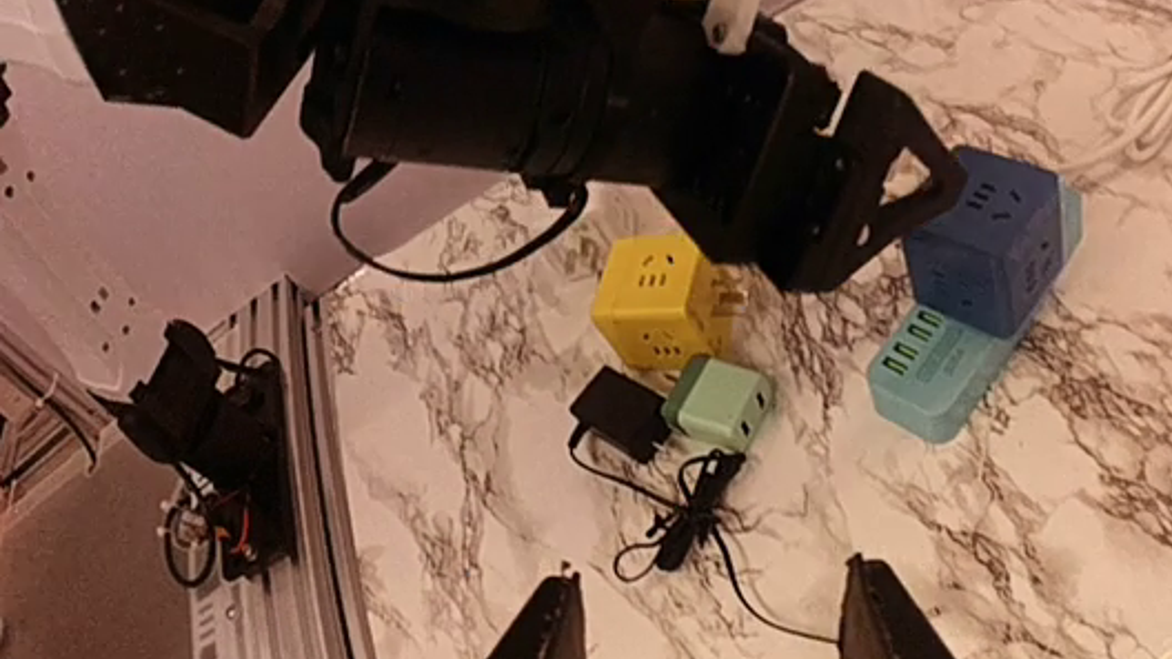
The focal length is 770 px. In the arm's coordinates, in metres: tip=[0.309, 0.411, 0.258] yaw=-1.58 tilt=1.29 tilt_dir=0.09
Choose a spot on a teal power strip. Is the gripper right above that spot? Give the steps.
Teal power strip: pixel (940, 365)
Spot straight below the gripper: below the picture
Offset right in the picture ≈ 0.049 m
Offset up in the picture ≈ 0.174 m
Picture right, in the arm's axes = (cos(yaw), sin(yaw)) = (cos(-1.58), sin(-1.58)) = (-0.009, -1.000)
Picture up, in the arm's axes = (-sin(yaw), cos(yaw)) = (1.000, -0.009)
Move = offset right * picture right + offset up * picture up = 0.049 * (-0.009, -1.000) + 0.174 * (1.000, -0.009) = (0.174, -0.051) m
New position = tip + move = (0.309, 0.411) + (0.174, -0.051) = (0.483, 0.360) m
Distance to move = sqrt(0.174^2 + (-0.051)^2) = 0.181 m
Lined up (within 0.02 m)? 0.181 >= 0.02, so no
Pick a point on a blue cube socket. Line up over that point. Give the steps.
Blue cube socket: pixel (988, 258)
Spot straight below the gripper: below the picture
Offset right in the picture ≈ 0.079 m
Offset up in the picture ≈ 0.183 m
Picture right, in the arm's axes = (cos(yaw), sin(yaw)) = (cos(-1.58), sin(-1.58)) = (-0.009, -1.000)
Picture up, in the arm's axes = (-sin(yaw), cos(yaw)) = (1.000, -0.009)
Move = offset right * picture right + offset up * picture up = 0.079 * (-0.009, -1.000) + 0.183 * (1.000, -0.009) = (0.182, -0.081) m
New position = tip + move = (0.309, 0.411) + (0.182, -0.081) = (0.491, 0.330) m
Distance to move = sqrt(0.182^2 + (-0.081)^2) = 0.199 m
Lined up before the move (within 0.02 m)? 0.199 >= 0.02, so no
